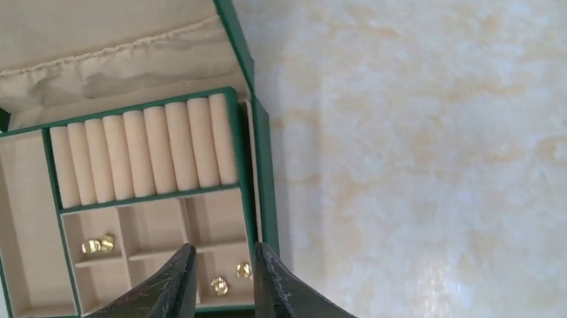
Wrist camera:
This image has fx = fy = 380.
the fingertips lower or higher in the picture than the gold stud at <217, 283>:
Higher
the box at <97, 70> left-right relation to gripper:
Left
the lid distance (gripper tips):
19.9 cm
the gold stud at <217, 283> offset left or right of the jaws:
Left 0.9 cm
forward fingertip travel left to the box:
16.3 cm
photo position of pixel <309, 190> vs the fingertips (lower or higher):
Higher
